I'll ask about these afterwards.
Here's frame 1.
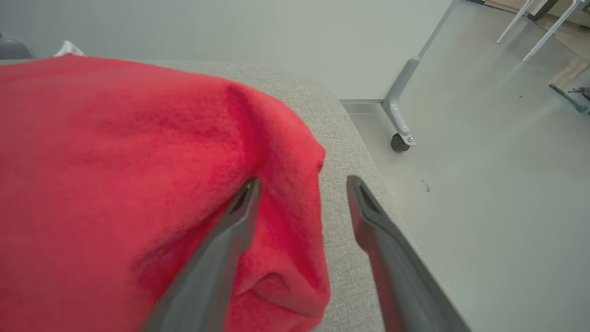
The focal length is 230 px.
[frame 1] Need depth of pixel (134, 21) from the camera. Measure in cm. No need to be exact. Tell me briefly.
The camera is separated from pixel (134, 21) by 43 cm.

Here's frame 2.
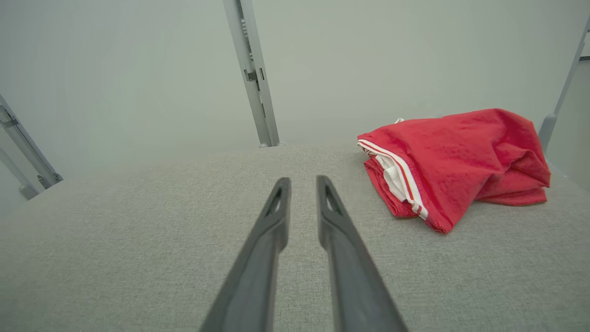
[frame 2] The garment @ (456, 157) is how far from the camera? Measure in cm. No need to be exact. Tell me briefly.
The camera sees the garment @ (456, 157) at a depth of 28 cm.

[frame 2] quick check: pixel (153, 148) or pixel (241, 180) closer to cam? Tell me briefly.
Comparing pixel (153, 148) and pixel (241, 180), the smaller distance from the camera belongs to pixel (241, 180).

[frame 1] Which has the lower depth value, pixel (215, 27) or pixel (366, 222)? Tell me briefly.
Measured from the camera, the closer of pixel (215, 27) and pixel (366, 222) is pixel (366, 222).

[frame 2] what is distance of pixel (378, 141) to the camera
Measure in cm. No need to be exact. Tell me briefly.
The camera is separated from pixel (378, 141) by 36 cm.

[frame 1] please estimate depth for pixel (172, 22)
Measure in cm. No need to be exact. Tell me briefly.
Along the camera's viewing axis, pixel (172, 22) is 44 cm out.

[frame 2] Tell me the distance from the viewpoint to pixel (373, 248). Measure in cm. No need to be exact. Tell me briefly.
Pixel (373, 248) is at a depth of 25 cm.

